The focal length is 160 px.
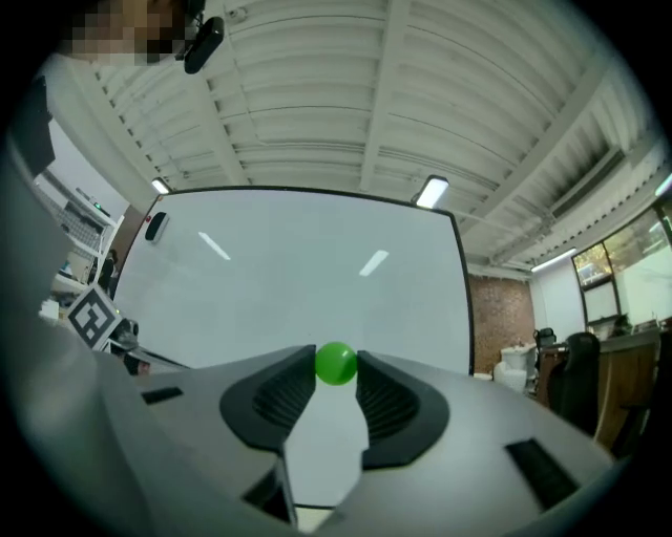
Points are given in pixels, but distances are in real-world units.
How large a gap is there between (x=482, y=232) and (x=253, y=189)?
330.2cm

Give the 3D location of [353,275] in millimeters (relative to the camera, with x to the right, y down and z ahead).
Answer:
(42, 21, 370)

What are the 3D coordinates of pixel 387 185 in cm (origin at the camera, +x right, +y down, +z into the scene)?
(64.4, -99.2, 176.7)

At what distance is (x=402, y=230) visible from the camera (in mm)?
429

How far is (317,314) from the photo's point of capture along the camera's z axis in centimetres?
33.1

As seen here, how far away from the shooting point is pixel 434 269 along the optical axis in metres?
0.390

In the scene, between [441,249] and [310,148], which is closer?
[441,249]

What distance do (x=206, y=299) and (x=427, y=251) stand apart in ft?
1.947

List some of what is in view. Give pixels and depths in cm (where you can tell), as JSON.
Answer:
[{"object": "large whiteboard", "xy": [305, 274], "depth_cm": 36.3}, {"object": "small green ball-shaped magnet", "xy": [337, 363], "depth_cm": 9.7}, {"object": "black eraser", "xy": [155, 228]}]

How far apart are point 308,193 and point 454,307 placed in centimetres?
52.6

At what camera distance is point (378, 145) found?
1150mm

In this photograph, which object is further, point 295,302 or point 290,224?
point 290,224

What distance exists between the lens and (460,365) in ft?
0.980

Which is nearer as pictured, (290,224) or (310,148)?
(290,224)

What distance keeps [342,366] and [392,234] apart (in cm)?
39.0

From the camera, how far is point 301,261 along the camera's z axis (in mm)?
374

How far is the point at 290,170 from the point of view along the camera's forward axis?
1.706 m

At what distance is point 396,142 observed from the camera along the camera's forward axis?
1253 mm
